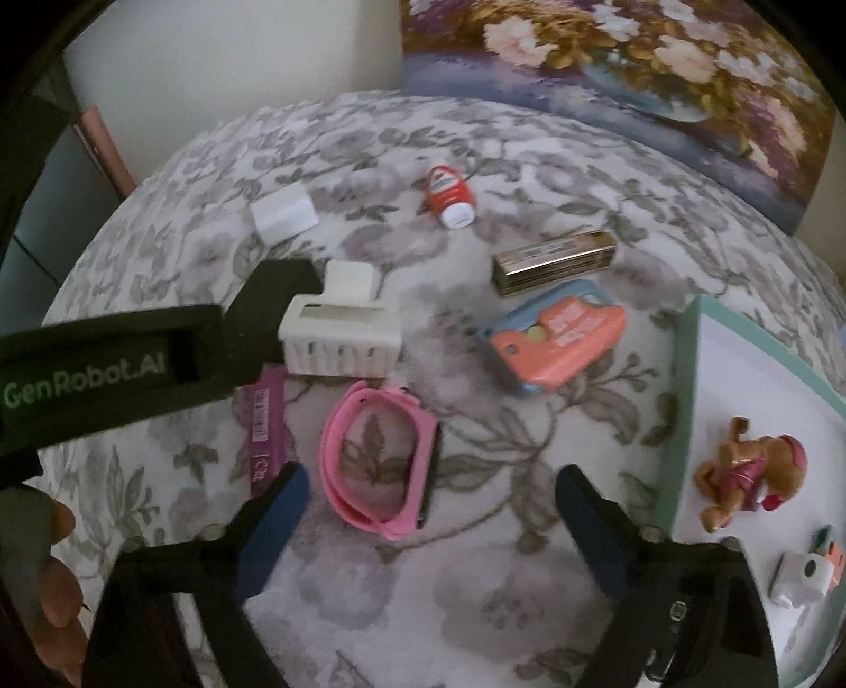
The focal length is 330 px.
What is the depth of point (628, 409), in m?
0.14
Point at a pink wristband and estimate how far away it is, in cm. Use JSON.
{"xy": [381, 460], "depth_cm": 14.0}
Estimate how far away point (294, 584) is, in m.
0.12
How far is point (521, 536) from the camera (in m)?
0.12
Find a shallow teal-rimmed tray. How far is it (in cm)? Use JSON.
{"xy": [682, 413], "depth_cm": 11.8}
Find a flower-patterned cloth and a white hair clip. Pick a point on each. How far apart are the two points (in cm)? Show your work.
Flower-patterned cloth: pixel (529, 608), depth ≈ 10.7 cm
White hair clip: pixel (338, 338), depth ≈ 12.7 cm
Offset across the image ≈ 13.8 cm
Depth offset = 12.7 − 10.7 = 2.0 cm
Distance = √(offset across the image² + depth offset²) = √(13.8² + 2.0²) = 13.9 cm
